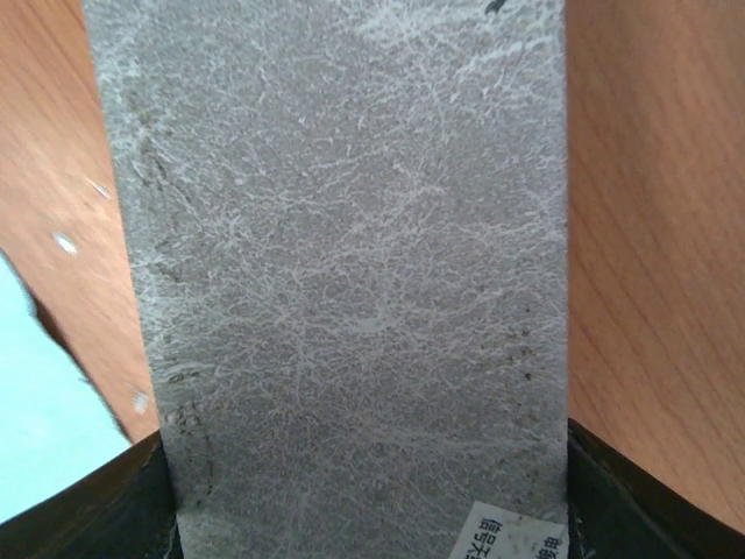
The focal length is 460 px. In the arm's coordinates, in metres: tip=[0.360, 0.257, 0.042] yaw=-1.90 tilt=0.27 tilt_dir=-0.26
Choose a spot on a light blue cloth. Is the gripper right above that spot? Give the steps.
Light blue cloth: pixel (61, 433)
Going straight down, the gripper lands at: (379, 432)
Offset right in the picture ≈ -0.096 m
Offset up in the picture ≈ -0.021 m
Picture right, in the arm's axes = (cos(yaw), sin(yaw)) = (cos(-1.90), sin(-1.90)) = (-0.323, -0.946)
Picture up, in the arm's axes = (-sin(yaw), cos(yaw)) = (0.946, -0.323)
Move = offset right × picture right + offset up × picture up = -0.096 × (-0.323, -0.946) + (-0.021) × (0.946, -0.323) = (0.011, 0.098) m
Goal = tip + move = (0.360, 0.257) + (0.011, 0.098) = (0.371, 0.355) m
Distance to move = √(0.011² + 0.098²) = 0.099 m
Lined up (within 0.02 m)? 0.099 ≥ 0.02, so no
